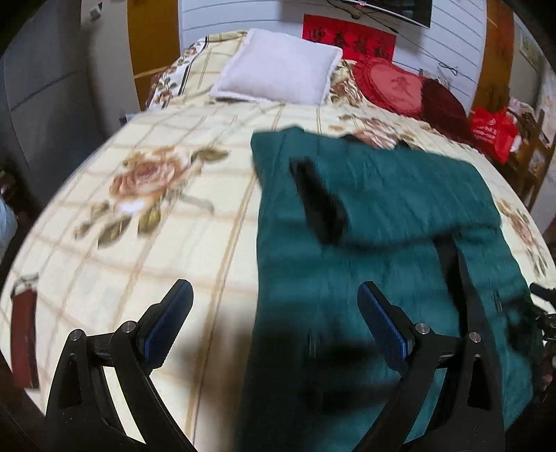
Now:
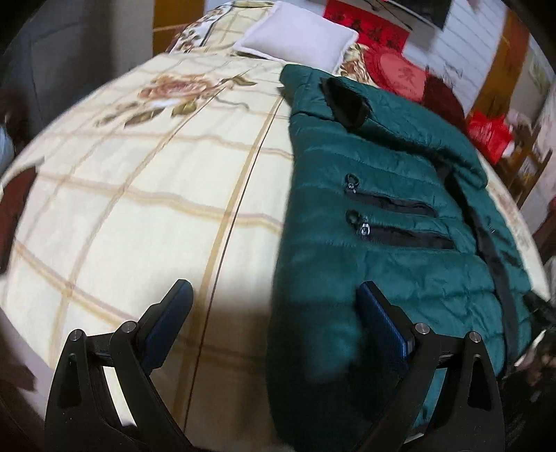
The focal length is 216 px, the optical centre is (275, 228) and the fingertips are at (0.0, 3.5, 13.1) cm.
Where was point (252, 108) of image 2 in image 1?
[219, 208]
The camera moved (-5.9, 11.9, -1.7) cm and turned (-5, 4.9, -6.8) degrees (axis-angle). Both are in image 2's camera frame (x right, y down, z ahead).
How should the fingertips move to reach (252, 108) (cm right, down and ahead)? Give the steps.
Same point in image 1: (219, 208)
Lens distortion: too large to triangulate
Depth by eye ≈ 28.6 cm
Right of the camera ≈ -3.3 cm
Down from the camera ≈ -17.9 cm
From the fingertips = (right, down, depth) − fingertips = (-3.3, -17.9, 28.6) − (0.0, 3.5, 13.1) = (-3.3, -21.4, 15.5) cm
Between the fingers? no
